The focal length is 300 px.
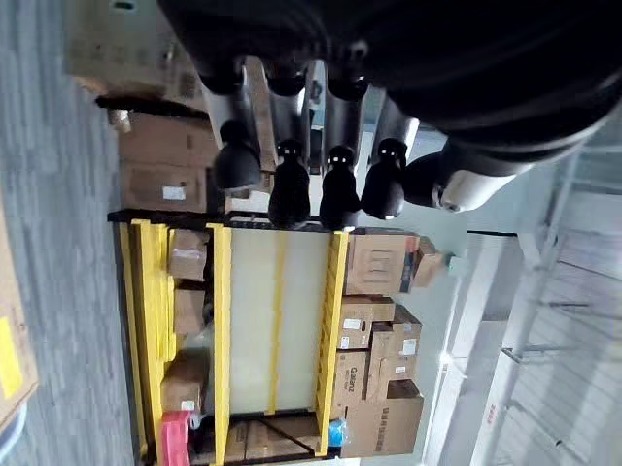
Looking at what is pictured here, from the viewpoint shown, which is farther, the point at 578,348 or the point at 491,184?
the point at 578,348

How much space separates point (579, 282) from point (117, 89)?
9.755 ft

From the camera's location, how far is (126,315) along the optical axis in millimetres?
1644

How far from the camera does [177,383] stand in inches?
75.57

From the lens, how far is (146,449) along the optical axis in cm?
198.2

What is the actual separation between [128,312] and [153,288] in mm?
238

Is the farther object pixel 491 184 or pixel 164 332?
pixel 164 332

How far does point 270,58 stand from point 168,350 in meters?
2.028

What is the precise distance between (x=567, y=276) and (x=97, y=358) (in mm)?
3040

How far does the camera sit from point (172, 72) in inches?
42.32

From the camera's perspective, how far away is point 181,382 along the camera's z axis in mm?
1937

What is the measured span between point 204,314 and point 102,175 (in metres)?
0.882

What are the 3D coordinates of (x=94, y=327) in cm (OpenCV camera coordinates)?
(-99.8, 36.2, 136.2)

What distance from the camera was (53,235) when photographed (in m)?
1.062

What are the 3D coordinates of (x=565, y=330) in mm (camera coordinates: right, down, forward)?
(1884, 630, 2267)

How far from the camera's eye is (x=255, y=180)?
5.92 inches

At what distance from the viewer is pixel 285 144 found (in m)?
0.131

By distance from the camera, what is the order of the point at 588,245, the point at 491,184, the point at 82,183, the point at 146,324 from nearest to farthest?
the point at 491,184
the point at 82,183
the point at 146,324
the point at 588,245

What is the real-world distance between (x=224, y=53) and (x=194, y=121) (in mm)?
1635

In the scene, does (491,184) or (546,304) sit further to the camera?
(546,304)

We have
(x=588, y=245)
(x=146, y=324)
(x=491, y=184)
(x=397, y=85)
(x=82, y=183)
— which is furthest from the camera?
(x=588, y=245)

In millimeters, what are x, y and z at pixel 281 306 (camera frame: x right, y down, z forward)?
(-261, 437, 2246)

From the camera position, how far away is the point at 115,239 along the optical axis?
1487 mm
